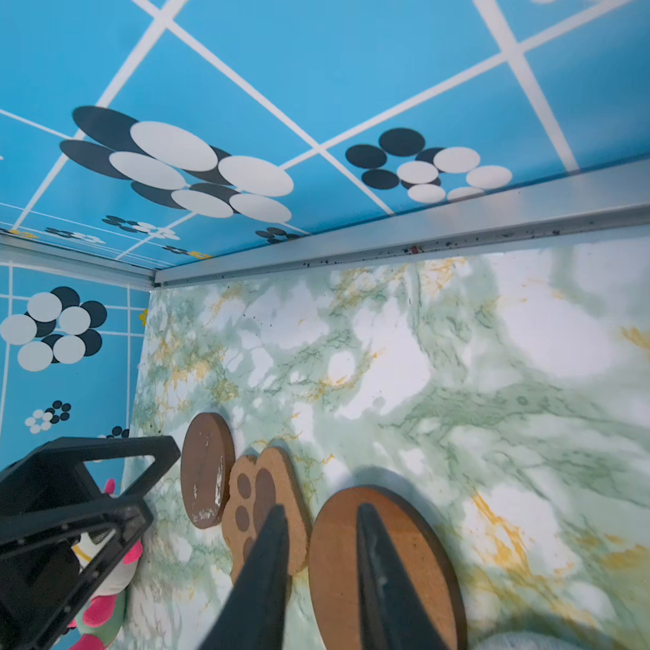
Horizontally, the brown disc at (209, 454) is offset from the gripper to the left.
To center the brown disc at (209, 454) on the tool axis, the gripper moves 0.11 m left and 0.20 m down.
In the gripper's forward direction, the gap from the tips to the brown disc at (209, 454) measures 0.21 m.
